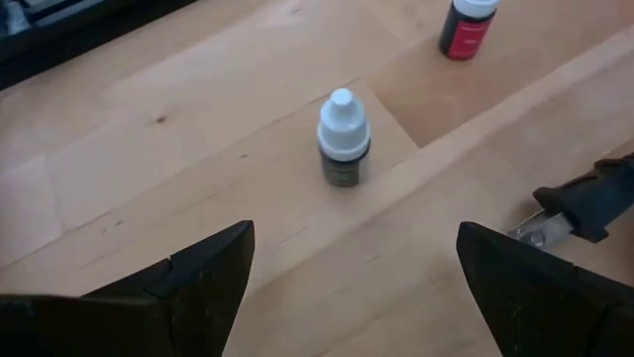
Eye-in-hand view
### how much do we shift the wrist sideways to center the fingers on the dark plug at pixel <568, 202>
6.7 centimetres to the right.

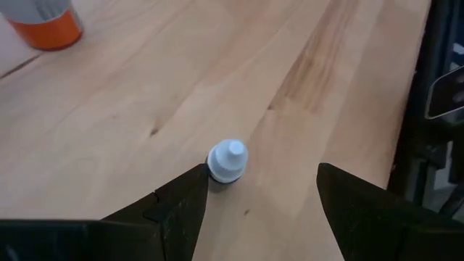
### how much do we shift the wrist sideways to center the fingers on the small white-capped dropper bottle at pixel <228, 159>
1.3 centimetres to the left.

